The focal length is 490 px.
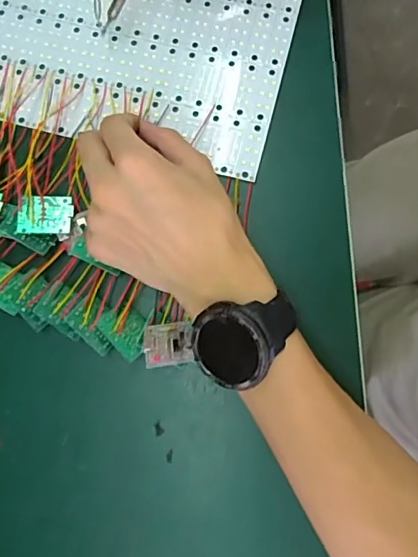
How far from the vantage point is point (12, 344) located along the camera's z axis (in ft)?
1.177

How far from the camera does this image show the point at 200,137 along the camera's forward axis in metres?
0.352

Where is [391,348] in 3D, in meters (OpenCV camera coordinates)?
(0.173, 0.060, 0.475)

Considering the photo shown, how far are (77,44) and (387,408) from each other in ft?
1.389

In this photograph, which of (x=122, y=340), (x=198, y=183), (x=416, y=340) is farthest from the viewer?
(x=416, y=340)

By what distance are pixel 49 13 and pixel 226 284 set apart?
0.873ft

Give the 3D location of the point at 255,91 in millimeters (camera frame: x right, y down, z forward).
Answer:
(36, -143, 350)

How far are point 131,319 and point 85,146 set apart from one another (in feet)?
0.390

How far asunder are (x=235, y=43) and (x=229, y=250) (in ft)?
0.572

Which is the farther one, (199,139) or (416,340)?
(416,340)

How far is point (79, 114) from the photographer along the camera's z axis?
0.360 m

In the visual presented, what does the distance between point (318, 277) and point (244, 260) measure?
0.289 ft

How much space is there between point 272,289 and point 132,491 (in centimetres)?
16.3

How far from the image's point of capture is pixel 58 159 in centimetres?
36.1

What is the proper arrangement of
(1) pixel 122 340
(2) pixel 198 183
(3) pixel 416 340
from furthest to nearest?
(3) pixel 416 340 > (1) pixel 122 340 > (2) pixel 198 183

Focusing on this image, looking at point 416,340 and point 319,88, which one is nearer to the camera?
point 319,88

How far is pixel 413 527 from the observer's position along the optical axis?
279mm

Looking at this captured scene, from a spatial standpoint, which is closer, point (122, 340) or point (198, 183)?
point (198, 183)

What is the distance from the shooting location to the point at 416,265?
49.0 centimetres

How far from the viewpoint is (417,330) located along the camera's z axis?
1.524ft

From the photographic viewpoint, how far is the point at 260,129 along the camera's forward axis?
35.0 cm

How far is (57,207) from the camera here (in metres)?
0.343

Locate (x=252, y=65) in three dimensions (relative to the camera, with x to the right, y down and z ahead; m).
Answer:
(0.033, -0.165, 0.351)
